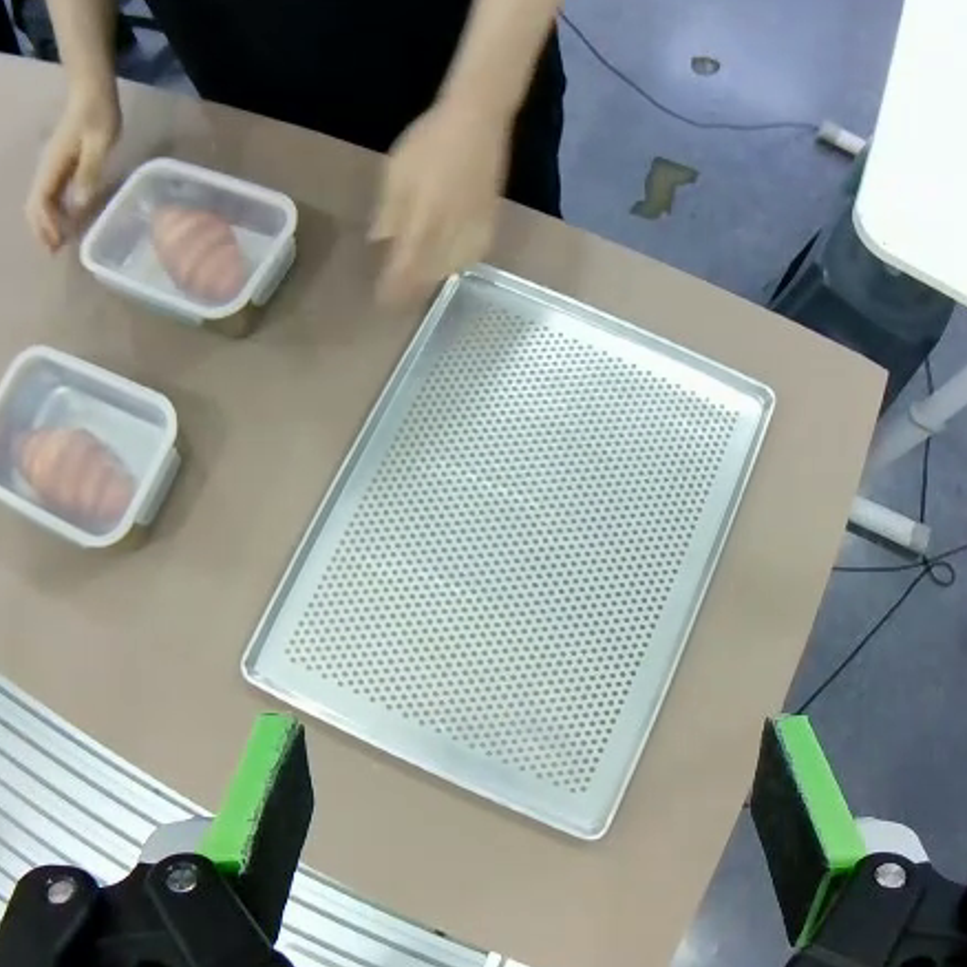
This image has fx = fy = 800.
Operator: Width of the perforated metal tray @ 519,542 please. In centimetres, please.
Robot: Roughly 31.0 centimetres
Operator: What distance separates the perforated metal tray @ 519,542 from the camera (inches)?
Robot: Roughly 24.9 inches
